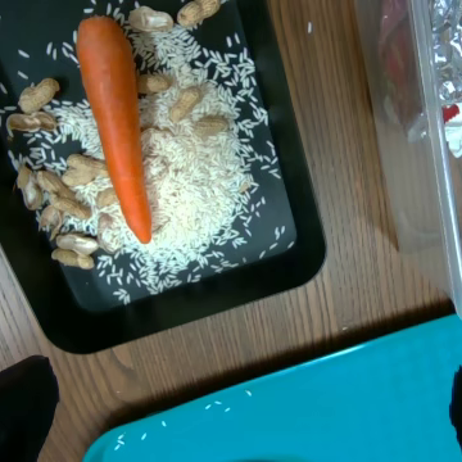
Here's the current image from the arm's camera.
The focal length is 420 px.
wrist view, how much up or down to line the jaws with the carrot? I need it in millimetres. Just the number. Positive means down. -62
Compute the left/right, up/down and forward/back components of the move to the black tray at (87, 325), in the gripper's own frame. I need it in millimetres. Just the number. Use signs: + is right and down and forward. -117, 114, 161
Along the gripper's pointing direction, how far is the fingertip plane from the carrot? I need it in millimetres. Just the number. 178
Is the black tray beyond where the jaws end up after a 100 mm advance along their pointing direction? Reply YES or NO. YES
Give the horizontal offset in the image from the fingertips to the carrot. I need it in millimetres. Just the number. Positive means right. -83
